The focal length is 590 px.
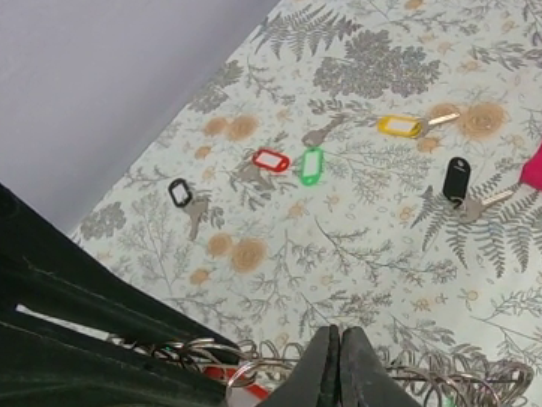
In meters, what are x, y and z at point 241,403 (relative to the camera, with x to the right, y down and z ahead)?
(-0.009, 0.059, 0.170)

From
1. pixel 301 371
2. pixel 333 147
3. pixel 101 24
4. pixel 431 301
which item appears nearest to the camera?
pixel 301 371

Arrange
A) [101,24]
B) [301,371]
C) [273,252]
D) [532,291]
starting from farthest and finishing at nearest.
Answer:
[101,24], [273,252], [532,291], [301,371]

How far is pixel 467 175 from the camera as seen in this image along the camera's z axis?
20.64 inches

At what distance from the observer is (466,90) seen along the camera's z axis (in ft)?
1.928

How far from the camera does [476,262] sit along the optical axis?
47.3 cm

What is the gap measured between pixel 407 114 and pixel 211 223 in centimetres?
23.6

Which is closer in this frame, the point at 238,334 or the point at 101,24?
the point at 238,334

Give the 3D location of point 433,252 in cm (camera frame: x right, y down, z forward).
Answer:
(14.2, 4.2, 49.8)

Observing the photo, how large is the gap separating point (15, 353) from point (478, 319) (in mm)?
380

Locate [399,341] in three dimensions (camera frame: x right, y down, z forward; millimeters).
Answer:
(105, 113, 465)

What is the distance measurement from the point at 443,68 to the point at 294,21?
0.789 ft

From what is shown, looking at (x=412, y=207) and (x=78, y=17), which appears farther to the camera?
(x=78, y=17)

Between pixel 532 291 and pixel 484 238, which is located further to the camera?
pixel 484 238

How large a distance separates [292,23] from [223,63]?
4.12 inches

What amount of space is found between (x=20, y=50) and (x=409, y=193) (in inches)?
18.25

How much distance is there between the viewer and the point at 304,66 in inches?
28.44

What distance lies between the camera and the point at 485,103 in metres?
0.566

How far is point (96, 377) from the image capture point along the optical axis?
5.96 inches

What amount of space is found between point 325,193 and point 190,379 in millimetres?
438

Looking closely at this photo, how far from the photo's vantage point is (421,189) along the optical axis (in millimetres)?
542

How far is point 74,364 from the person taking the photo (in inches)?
5.87

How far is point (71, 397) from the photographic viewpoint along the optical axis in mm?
175
